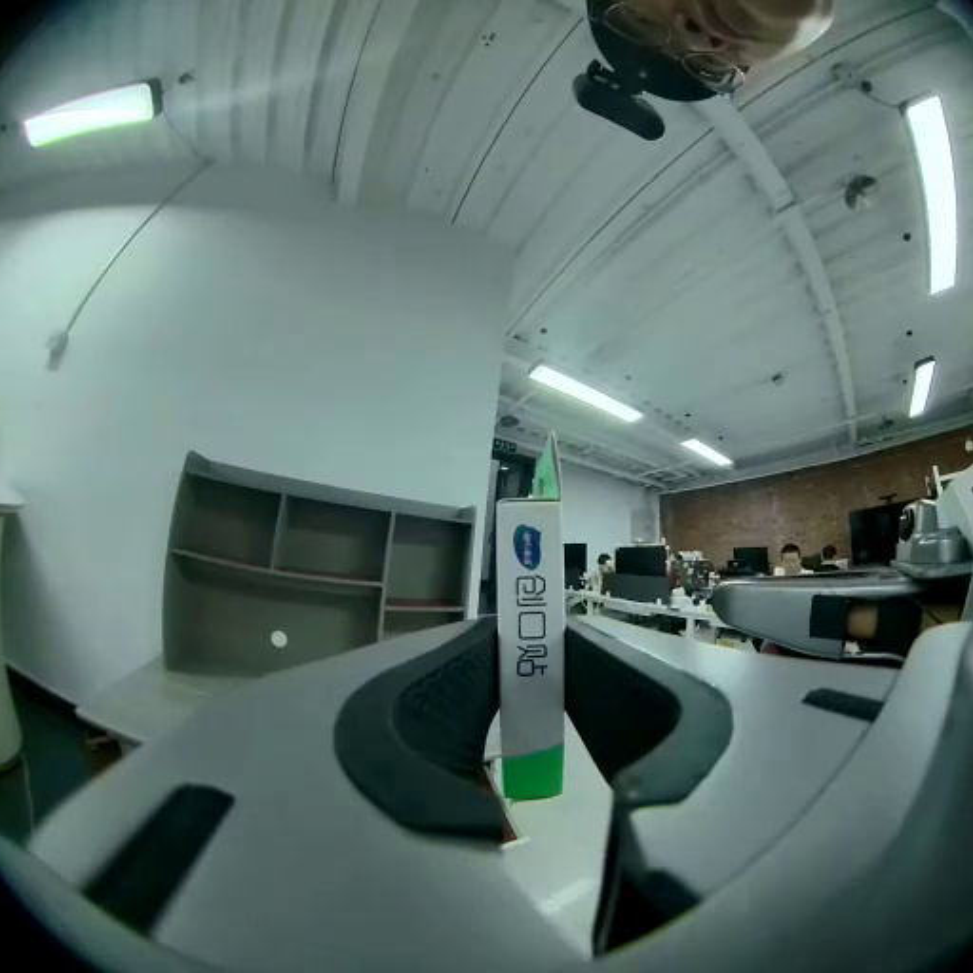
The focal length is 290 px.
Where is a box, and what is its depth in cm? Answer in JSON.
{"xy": [531, 645], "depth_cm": 9.9}
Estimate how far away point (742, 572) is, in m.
3.285
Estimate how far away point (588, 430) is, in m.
3.483
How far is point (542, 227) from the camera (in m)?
1.281
